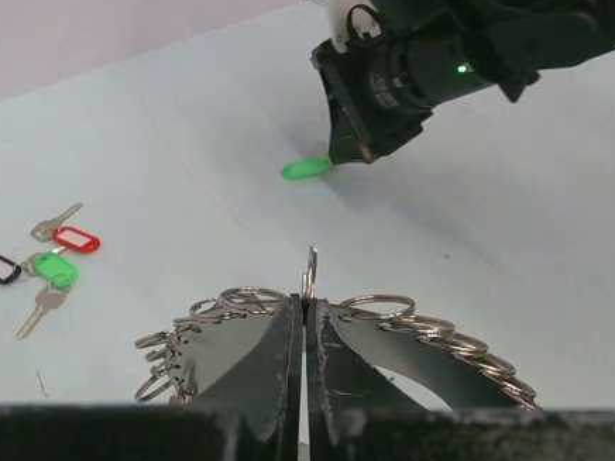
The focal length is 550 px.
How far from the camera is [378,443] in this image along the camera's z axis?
0.034 m

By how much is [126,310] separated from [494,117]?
1.368 feet

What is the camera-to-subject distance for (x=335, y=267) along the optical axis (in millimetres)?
467

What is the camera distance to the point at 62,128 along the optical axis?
597 mm

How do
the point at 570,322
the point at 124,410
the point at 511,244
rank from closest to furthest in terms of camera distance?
the point at 124,410
the point at 570,322
the point at 511,244

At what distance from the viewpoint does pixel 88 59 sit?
0.651 m

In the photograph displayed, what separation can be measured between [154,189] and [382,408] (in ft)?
1.601

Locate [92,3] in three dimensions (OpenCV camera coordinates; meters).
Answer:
(-0.237, -0.250, 0.611)

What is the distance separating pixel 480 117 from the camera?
1.927ft

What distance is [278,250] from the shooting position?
482 millimetres

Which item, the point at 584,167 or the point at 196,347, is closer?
the point at 196,347

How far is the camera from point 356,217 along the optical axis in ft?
1.647

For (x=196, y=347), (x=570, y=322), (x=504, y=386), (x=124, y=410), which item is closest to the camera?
(x=124, y=410)

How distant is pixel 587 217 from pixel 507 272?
0.340ft

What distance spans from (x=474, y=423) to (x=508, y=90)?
34.7 cm

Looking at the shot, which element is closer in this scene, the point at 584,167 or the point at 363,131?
the point at 363,131

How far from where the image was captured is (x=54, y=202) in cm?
52.8

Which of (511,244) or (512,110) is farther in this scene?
(512,110)

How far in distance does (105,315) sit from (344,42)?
28.3 centimetres

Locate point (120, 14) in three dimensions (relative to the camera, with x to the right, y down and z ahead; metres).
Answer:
(-0.214, -0.247, 0.636)

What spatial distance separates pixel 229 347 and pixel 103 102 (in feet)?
1.661

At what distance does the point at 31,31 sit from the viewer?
23.53 inches

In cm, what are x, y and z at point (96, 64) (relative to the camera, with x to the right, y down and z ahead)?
(-25.1, -19.8, 66.0)
